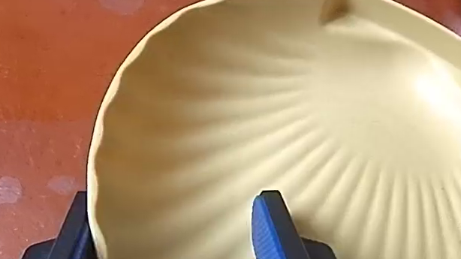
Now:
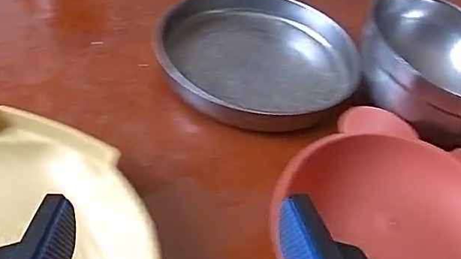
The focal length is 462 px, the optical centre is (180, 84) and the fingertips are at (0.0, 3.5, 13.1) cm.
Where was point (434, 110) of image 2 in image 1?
out of view
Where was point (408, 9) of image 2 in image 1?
out of view
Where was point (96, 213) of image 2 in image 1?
out of view
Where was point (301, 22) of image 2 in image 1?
out of view
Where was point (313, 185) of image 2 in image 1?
out of view
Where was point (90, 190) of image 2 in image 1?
out of view
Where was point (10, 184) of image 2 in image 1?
[356, 96]
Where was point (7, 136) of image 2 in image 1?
[349, 26]
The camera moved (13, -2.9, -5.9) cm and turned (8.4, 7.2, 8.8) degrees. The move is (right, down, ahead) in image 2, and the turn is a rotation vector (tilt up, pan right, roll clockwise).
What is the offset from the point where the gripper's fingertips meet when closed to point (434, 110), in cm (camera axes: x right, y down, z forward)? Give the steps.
In image 1: out of view, so can't triangulate
Depth: about 23.3 cm
Right of the camera: about 14.4 cm
Down from the camera: about 1.5 cm
Offset = (right, down, depth) - fingertips = (14.4, 1.5, 23.3) - (0.0, 3.5, 13.1) = (14.4, -2.0, 10.2) cm
Between the fingers? no
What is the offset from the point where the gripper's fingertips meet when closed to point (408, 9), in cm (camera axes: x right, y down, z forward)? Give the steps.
In image 1: out of view, so can't triangulate
Depth: about 29.8 cm
Right of the camera: about 16.3 cm
Down from the camera: about -5.3 cm
Offset = (right, down, depth) - fingertips = (16.3, -5.3, 29.8) - (0.0, 3.5, 13.1) = (16.3, -8.8, 16.7) cm
Between the fingers? no
